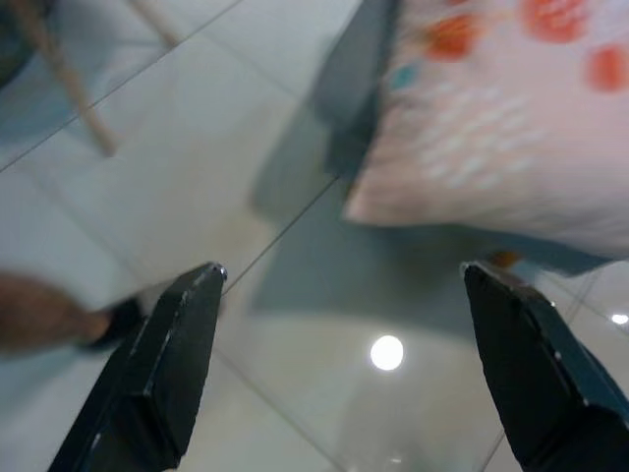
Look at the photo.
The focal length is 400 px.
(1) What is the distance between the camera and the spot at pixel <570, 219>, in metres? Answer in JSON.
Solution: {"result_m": 0.401}
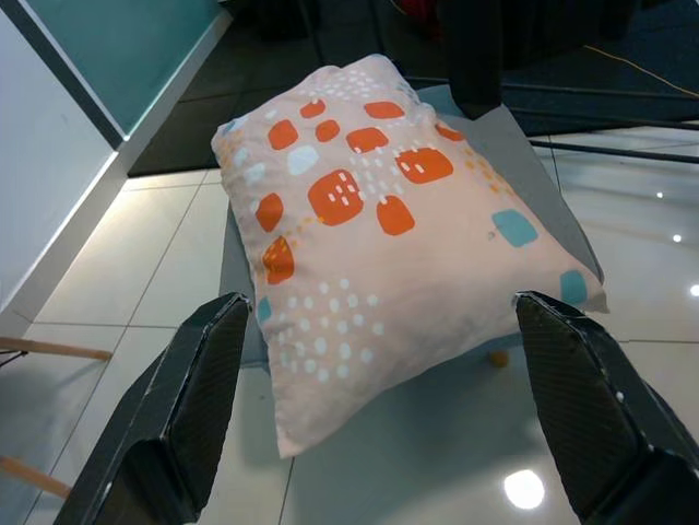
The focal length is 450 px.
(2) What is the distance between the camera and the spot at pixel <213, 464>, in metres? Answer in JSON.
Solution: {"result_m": 0.087}
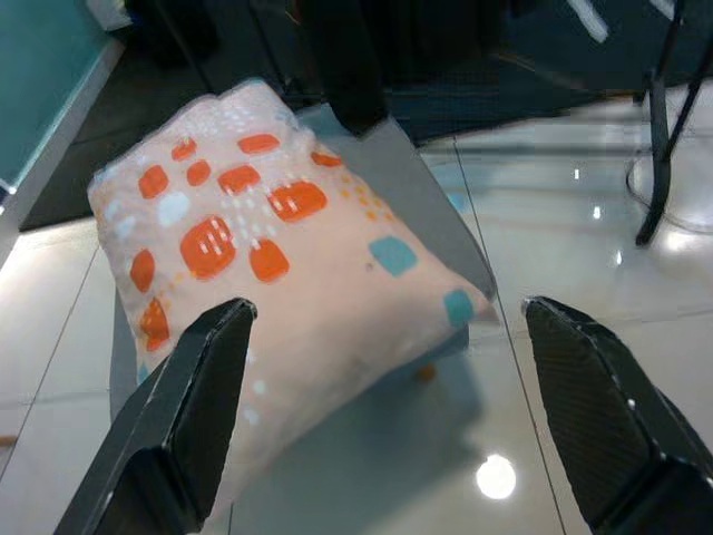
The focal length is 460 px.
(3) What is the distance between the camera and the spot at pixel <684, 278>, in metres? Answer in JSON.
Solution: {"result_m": 0.938}
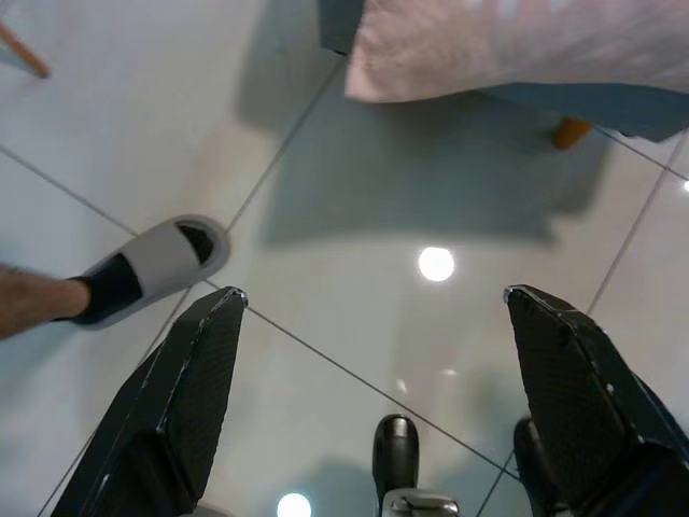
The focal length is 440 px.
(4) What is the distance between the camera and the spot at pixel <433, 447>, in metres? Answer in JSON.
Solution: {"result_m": 0.712}
